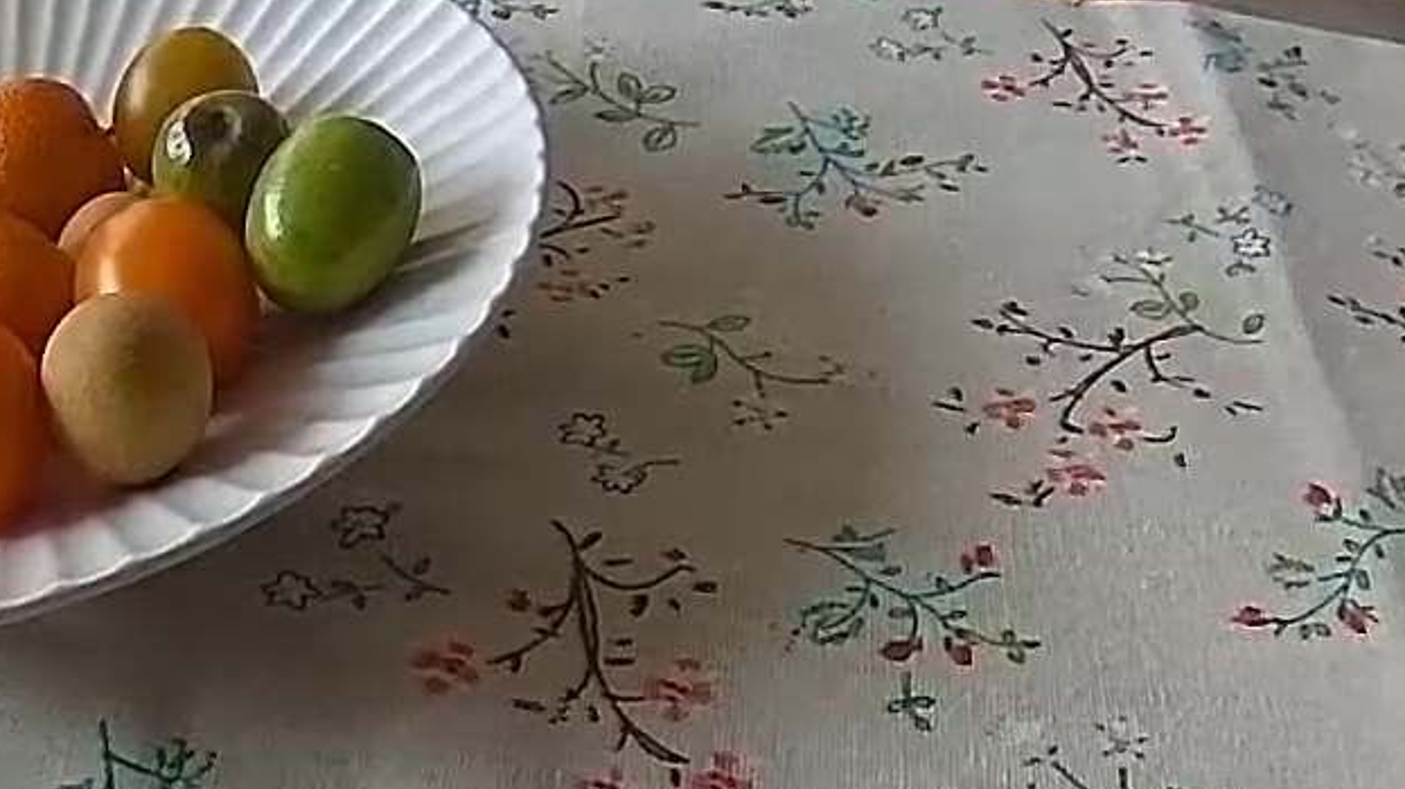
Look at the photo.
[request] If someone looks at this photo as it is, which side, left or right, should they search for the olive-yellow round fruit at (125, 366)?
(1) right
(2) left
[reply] 2
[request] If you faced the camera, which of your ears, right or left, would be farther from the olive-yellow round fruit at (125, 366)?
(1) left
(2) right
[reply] 1
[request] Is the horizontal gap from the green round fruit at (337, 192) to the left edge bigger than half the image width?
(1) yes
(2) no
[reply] 2
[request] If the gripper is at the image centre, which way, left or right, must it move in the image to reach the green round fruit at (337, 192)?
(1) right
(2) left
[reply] 2
